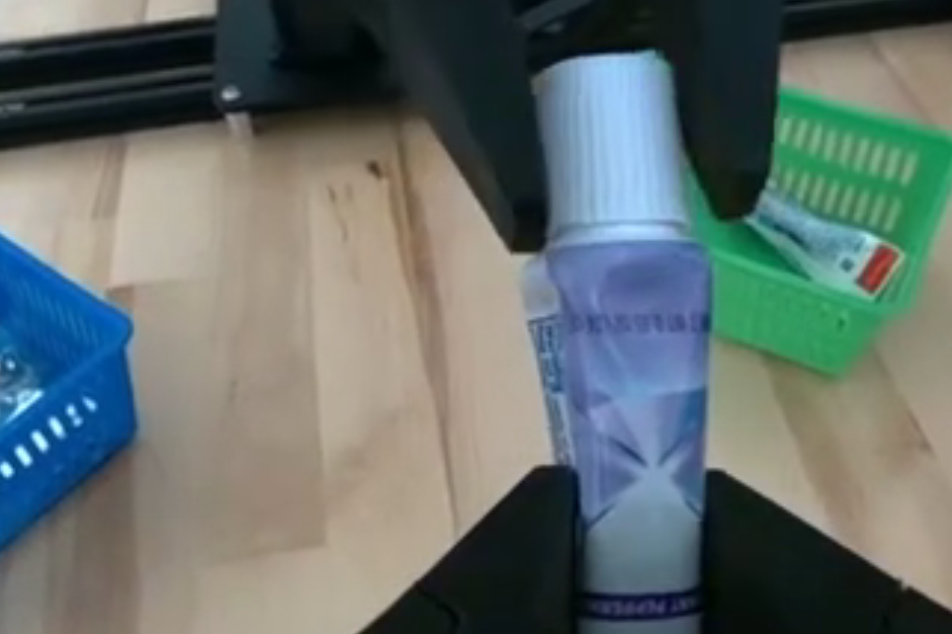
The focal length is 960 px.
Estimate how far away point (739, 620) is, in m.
0.082
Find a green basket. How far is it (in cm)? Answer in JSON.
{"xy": [870, 167], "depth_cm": 42.3}
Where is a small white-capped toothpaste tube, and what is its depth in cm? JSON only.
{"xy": [618, 271], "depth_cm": 9.0}
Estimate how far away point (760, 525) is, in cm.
8.7
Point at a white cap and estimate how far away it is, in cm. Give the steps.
Pixel: (606, 93)
Edge pixels: (546, 148), (679, 138)
Size in the image = √((679 − 546)² + (148 − 138)²) = 133 px
True size ≈ 1.4 cm
Distance = focal length × true size / size in the image = 960 × 1.4 / 133 = 10.1 cm
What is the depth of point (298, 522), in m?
0.353
